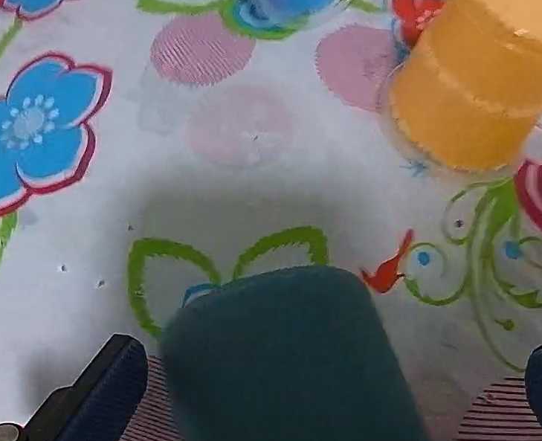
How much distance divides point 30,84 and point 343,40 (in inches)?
6.63

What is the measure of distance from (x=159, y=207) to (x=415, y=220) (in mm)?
104

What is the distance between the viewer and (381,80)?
0.709ft

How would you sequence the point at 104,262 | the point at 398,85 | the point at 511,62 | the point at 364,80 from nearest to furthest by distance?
the point at 511,62, the point at 104,262, the point at 398,85, the point at 364,80

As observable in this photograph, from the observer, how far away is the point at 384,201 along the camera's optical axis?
185mm

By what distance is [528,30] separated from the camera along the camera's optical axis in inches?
5.01

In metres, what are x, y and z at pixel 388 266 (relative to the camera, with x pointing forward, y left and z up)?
(0.172, -0.045, -0.018)

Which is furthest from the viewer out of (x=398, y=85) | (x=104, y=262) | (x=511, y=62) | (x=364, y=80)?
(x=364, y=80)

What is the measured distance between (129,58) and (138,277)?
11.7 centimetres

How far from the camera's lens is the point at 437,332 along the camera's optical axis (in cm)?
16.0

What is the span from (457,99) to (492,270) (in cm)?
7.2

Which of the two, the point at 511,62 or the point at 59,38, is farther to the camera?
the point at 59,38

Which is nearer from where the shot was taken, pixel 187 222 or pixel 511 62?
pixel 511 62

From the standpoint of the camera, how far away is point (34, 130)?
19.6 centimetres

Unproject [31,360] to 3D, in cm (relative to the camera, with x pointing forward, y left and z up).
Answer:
(15.0, 9.1, -5.2)

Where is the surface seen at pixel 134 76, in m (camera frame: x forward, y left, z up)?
(0.211, 0.068, 0.069)

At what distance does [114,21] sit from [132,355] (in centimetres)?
19.7

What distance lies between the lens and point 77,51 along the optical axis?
0.220 metres

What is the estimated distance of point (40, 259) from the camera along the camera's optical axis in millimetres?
168

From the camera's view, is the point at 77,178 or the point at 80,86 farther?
the point at 80,86

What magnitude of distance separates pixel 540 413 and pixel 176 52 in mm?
218

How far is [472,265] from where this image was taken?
173mm

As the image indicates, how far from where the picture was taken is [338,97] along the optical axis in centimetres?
21.0
